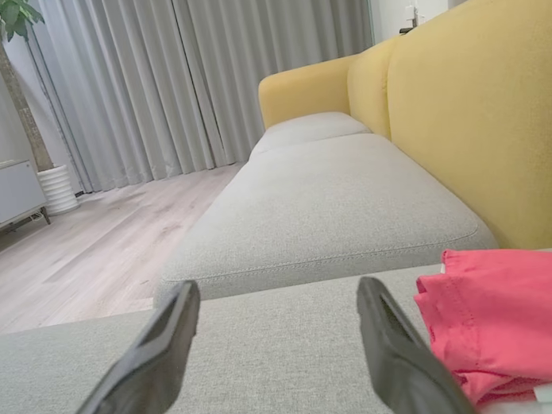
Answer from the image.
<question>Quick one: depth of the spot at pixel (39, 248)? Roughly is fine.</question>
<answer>From the lens, the spot at pixel (39, 248) is about 91 inches away.</answer>
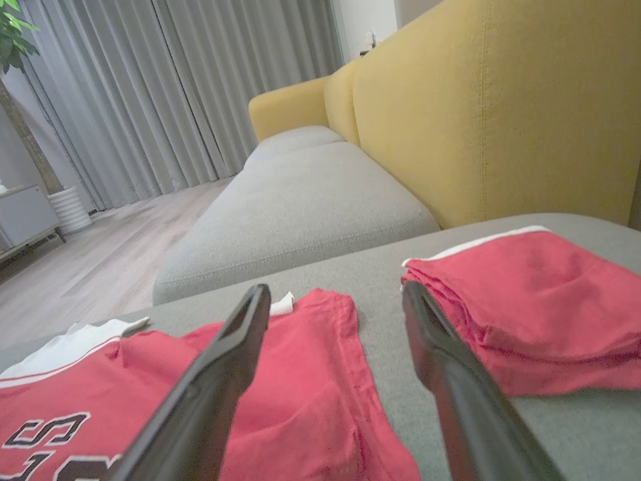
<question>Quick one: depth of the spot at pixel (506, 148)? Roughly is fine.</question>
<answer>From the lens, the spot at pixel (506, 148) is about 20 inches away.</answer>
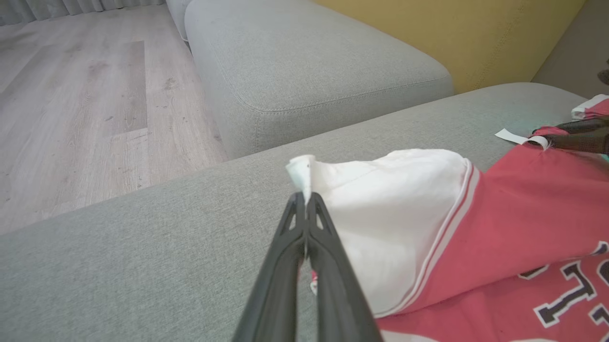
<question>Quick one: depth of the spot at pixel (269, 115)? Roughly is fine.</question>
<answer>From the lens, the spot at pixel (269, 115) is about 16 inches away.</answer>
